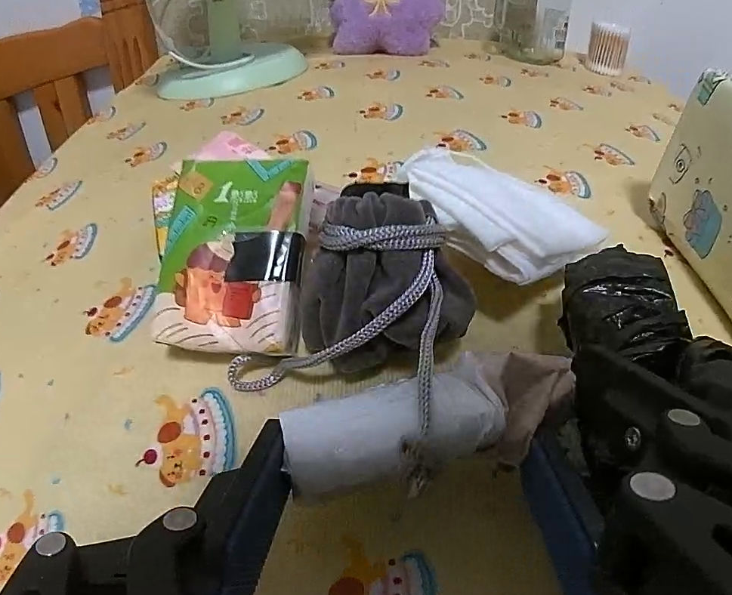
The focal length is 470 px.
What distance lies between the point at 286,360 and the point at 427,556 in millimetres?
78

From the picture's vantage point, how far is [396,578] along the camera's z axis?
0.109m

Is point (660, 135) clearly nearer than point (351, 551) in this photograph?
No

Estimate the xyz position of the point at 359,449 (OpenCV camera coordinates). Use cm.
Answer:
(-0.2, 3.5, 10.3)

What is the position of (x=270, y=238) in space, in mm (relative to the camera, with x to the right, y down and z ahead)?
(-33, -20, 158)

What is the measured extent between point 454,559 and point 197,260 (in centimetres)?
12.6

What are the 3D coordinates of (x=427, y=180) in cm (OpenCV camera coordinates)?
(2.3, -4.4, 17.0)

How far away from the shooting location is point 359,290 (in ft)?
0.475

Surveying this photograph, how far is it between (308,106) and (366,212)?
267mm

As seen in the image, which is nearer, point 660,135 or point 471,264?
point 471,264

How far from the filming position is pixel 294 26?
22.94 inches

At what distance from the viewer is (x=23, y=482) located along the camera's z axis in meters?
0.126

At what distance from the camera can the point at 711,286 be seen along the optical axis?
0.183m

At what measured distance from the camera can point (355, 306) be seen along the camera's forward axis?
145mm

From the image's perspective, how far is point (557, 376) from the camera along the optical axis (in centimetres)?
11.2

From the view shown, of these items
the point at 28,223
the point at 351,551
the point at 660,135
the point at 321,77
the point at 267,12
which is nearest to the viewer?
the point at 351,551

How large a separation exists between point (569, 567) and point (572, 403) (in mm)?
52

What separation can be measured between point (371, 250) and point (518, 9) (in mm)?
513

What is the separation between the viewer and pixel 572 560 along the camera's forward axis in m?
0.063

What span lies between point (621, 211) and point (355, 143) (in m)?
0.180

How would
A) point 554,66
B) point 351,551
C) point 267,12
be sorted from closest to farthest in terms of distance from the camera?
point 351,551 < point 554,66 < point 267,12

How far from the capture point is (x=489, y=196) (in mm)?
163
